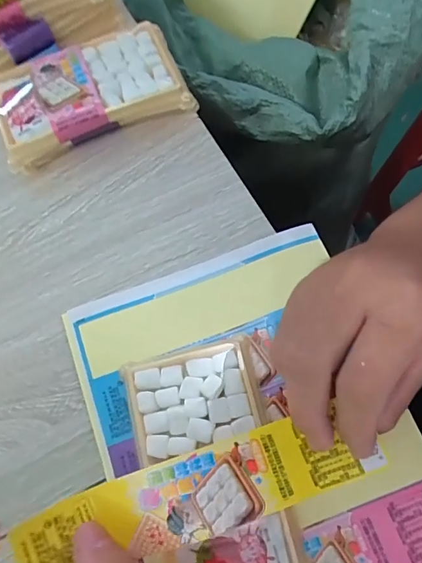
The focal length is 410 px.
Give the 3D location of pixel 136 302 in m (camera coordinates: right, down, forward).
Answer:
(-0.048, 0.014, 0.273)

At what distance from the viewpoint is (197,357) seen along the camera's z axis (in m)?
0.244

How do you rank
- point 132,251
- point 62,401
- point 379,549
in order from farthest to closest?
point 132,251 > point 62,401 > point 379,549

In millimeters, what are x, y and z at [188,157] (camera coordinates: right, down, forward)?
(-16, -90, 318)

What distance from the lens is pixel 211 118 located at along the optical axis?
1.424ft

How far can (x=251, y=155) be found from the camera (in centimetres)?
46.4

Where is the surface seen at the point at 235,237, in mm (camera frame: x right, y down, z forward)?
(17, -29, 287)

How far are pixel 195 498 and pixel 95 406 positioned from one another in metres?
0.097

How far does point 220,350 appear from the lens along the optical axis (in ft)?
0.801

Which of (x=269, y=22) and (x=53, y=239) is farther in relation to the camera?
(x=269, y=22)

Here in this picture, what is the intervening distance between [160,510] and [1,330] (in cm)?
16.5

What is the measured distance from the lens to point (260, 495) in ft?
0.582

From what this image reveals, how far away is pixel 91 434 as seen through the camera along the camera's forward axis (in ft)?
0.787

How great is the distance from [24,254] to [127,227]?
73 mm

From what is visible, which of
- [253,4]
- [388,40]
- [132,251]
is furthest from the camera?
[253,4]

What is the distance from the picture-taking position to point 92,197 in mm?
311

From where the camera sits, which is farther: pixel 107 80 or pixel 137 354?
pixel 137 354

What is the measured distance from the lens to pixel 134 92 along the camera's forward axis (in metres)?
0.315

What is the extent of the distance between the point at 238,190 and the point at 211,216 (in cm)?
2.7

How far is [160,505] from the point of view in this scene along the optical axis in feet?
0.575

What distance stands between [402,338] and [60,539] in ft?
0.543

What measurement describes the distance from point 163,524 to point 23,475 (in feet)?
0.354

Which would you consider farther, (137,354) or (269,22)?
(269,22)
